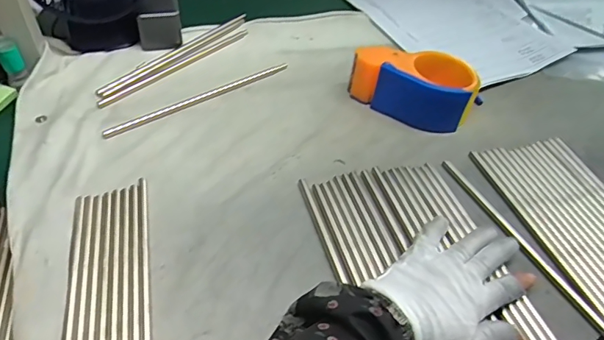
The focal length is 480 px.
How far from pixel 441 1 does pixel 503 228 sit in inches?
19.96

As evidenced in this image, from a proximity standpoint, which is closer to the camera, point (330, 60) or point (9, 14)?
point (9, 14)

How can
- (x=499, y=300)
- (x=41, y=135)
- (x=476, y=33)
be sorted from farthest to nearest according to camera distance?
(x=476, y=33), (x=41, y=135), (x=499, y=300)

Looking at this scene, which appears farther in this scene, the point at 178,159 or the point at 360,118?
the point at 360,118

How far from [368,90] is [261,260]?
247mm

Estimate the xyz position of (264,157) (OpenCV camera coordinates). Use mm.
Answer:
(-39, -14, 500)

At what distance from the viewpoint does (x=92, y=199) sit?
0.443 m

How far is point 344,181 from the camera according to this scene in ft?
1.577

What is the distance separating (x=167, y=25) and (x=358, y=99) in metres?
0.260

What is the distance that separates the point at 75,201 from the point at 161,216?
8.0cm

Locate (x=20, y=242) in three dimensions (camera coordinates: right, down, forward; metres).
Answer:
(-0.229, 0.059, 0.388)

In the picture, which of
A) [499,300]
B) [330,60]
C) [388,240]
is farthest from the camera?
[330,60]

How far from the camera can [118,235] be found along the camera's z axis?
419 millimetres

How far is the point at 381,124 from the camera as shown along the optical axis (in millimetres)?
558

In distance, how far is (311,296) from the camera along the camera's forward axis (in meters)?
0.350

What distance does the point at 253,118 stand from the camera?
540mm

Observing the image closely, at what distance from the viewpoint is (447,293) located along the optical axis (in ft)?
1.177

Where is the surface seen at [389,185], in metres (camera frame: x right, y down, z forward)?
(0.089, 0.015, 0.481)

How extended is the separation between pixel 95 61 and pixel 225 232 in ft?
1.025

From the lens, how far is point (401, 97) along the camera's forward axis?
0.542m

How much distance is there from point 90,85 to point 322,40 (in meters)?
0.310

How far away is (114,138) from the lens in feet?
1.661

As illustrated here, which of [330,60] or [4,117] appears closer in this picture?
[4,117]
